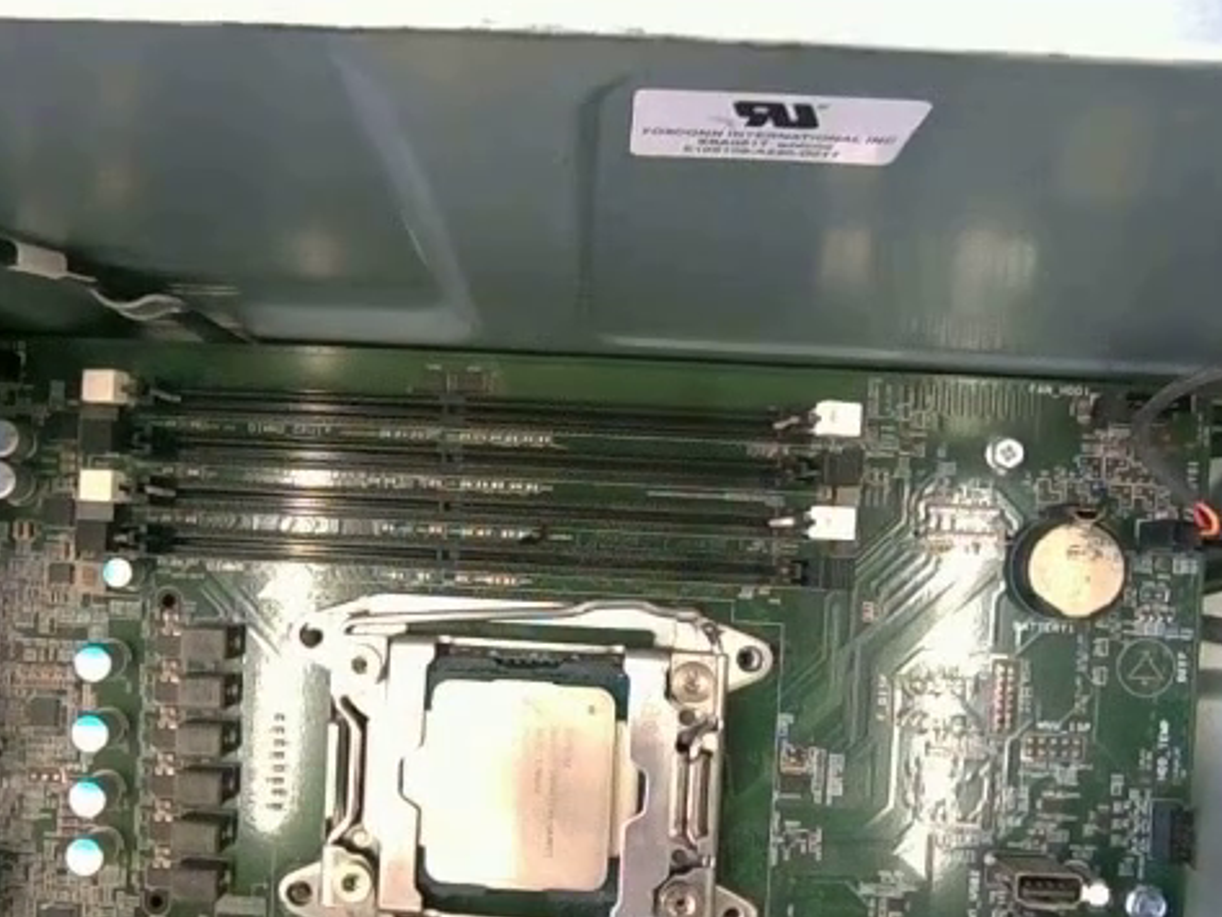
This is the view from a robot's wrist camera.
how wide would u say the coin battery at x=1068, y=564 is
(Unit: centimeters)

Roughly 2.4 cm

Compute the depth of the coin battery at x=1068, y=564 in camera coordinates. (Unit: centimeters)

Roughly 21.2 cm

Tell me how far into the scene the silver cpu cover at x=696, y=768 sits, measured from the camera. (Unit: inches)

Roughly 8.4 in

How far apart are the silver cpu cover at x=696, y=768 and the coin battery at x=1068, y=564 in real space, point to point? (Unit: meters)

Roughly 0.088 m

